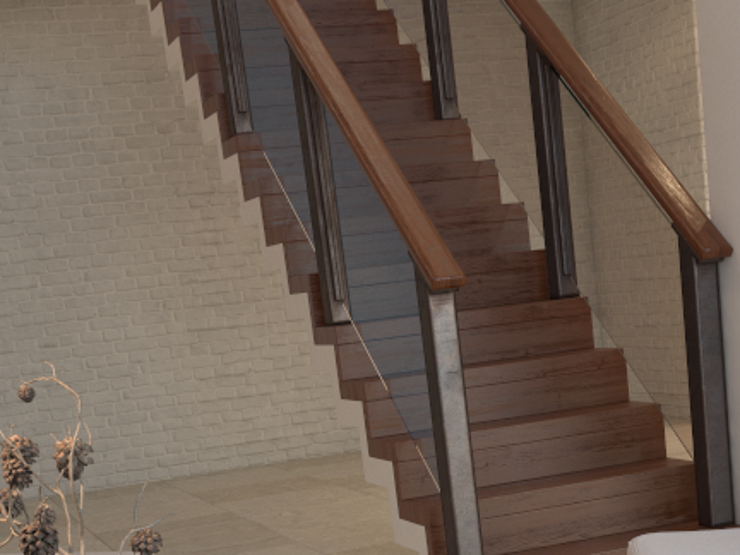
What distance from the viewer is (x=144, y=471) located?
9662 millimetres

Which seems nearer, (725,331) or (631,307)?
(725,331)

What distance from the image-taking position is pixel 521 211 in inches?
243

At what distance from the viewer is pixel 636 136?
17.1 ft

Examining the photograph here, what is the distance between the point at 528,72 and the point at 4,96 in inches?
181

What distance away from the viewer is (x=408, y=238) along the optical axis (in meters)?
4.59

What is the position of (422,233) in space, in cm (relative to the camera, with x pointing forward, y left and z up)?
(460, -16, 12)

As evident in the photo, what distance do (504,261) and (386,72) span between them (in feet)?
4.98

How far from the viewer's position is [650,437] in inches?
205

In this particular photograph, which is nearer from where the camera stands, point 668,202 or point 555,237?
point 668,202

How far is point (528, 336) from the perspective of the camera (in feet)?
18.5

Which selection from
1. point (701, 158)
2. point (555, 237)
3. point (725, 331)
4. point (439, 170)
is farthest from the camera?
point (701, 158)

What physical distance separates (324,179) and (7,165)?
14.8 ft

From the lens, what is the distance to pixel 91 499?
9075mm

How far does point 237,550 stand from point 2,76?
4.11 m

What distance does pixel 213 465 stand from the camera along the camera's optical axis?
9797 millimetres

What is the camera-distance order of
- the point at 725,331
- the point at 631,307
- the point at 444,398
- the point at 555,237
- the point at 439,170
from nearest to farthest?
the point at 444,398, the point at 725,331, the point at 631,307, the point at 555,237, the point at 439,170

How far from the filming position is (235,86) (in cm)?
642

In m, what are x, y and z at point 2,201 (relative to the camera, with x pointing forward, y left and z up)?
(9.51, 2.16, 0.40)

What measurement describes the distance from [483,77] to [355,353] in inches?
57.9

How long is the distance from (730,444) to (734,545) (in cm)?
214

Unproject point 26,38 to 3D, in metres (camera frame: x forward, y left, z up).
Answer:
(9.61, 1.98, 1.32)

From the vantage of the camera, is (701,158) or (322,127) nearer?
(322,127)
